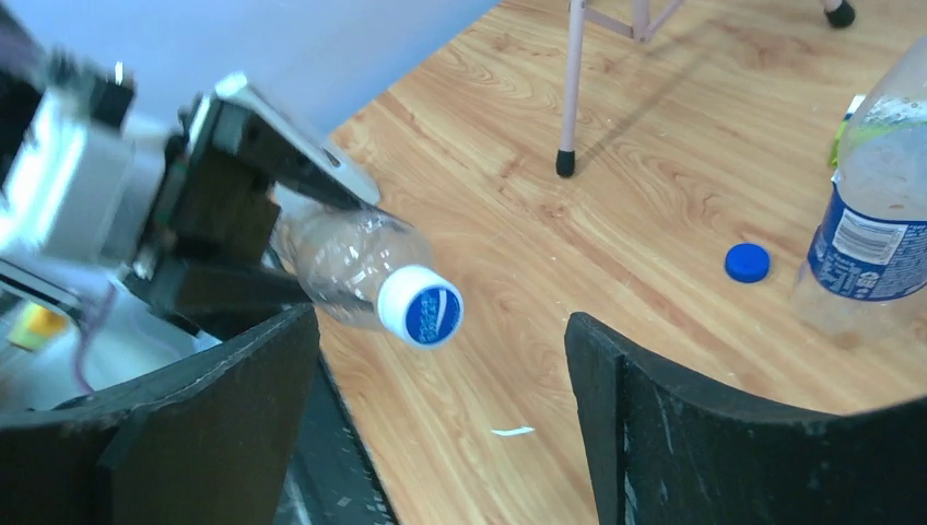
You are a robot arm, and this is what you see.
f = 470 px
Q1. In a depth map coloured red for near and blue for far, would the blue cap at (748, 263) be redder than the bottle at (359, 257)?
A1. no

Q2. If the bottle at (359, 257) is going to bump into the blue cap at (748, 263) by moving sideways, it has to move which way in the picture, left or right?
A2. right

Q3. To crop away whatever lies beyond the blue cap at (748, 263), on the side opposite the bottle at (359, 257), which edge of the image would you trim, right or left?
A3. right

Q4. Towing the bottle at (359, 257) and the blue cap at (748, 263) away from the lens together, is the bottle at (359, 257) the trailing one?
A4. yes

